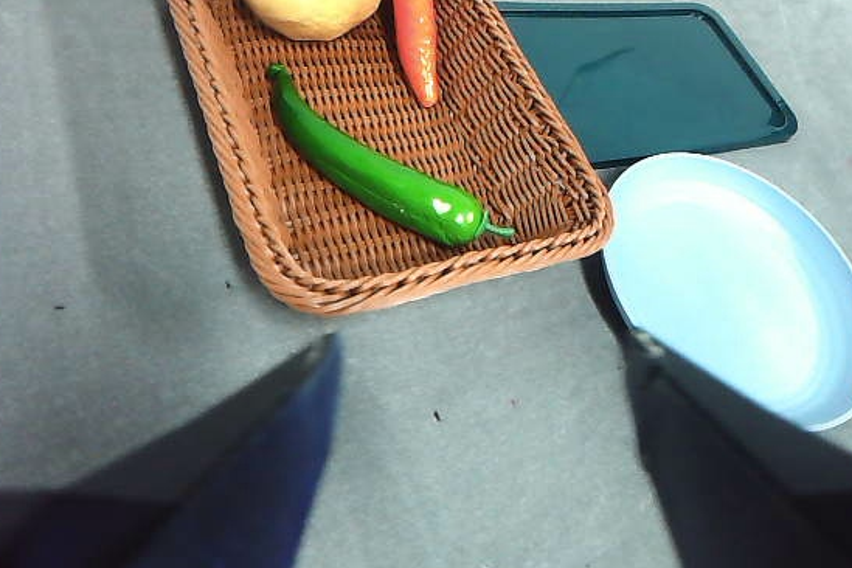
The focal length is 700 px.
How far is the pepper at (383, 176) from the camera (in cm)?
39.7
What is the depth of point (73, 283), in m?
0.326
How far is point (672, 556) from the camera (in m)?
0.349
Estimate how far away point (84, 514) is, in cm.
6.0
